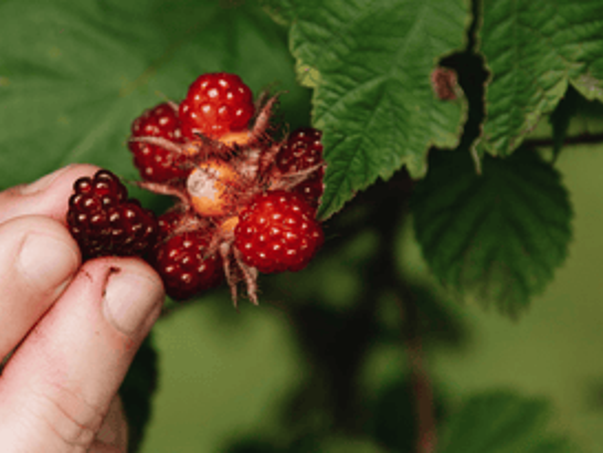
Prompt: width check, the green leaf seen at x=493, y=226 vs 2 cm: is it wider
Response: Yes

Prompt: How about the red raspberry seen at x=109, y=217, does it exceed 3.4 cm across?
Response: No

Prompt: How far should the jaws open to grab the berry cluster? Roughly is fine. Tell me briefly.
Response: My estimate is 4 cm.

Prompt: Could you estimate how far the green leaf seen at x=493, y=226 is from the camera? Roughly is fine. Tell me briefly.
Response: Somewhere near 16 cm.

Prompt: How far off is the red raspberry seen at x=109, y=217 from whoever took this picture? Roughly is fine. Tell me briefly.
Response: Estimated at 12 cm.

